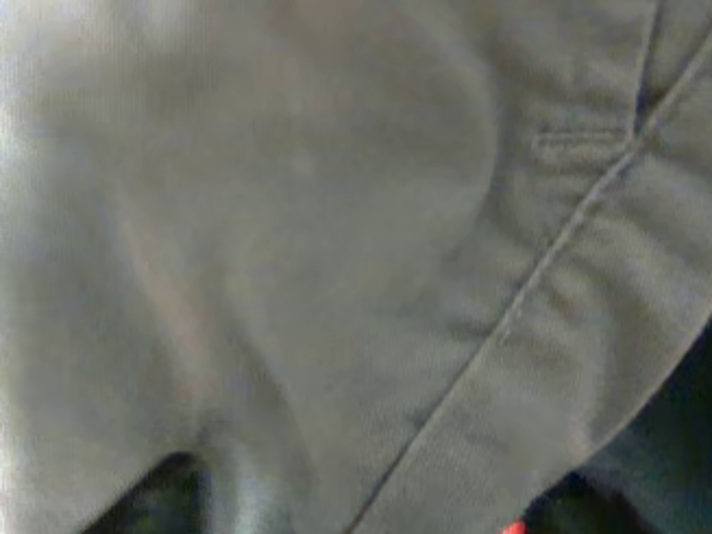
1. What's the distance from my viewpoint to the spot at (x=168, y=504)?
0.079 meters
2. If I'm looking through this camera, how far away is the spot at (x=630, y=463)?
0.139 meters
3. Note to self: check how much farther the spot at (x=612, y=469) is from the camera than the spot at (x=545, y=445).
0.055 meters
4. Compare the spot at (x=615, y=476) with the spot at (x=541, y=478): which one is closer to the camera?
the spot at (x=541, y=478)
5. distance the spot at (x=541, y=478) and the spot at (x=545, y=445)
0.007 meters
